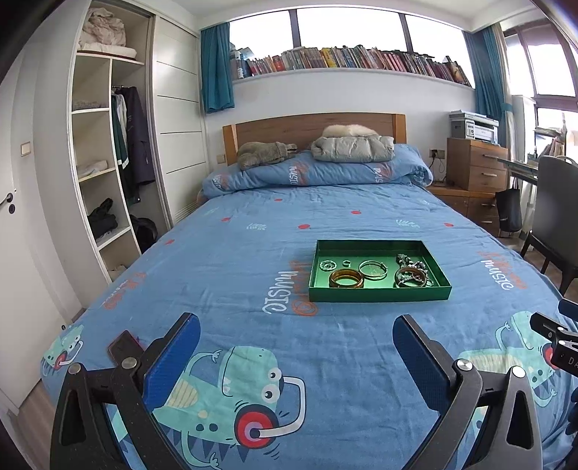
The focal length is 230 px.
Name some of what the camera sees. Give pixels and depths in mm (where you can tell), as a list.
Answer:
- tray (380, 293): 401 mm
- blue bed cover (255, 255): 655 mm
- amber bangle (346, 279)
- thin silver bangle (373, 269)

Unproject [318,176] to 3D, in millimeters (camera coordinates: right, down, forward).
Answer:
(184, -371, 1398)

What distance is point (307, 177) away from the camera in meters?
1.409

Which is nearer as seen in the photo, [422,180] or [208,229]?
[208,229]

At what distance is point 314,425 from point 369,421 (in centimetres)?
7.3

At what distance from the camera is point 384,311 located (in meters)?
0.384

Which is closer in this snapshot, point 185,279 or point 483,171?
point 185,279

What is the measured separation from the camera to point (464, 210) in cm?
145.9

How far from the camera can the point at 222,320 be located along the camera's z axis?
41.4 cm

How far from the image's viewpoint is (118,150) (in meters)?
1.030

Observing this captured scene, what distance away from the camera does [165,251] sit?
0.777 m

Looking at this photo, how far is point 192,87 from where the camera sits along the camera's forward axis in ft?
5.220

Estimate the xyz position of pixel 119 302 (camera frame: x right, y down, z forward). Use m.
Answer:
(-0.489, 0.183, 0.498)

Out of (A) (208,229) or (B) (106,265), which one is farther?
(B) (106,265)

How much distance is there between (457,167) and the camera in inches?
59.70

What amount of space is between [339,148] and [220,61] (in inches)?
55.43

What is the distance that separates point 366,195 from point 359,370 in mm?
1009

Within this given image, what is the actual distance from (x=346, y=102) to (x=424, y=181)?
92.7 cm
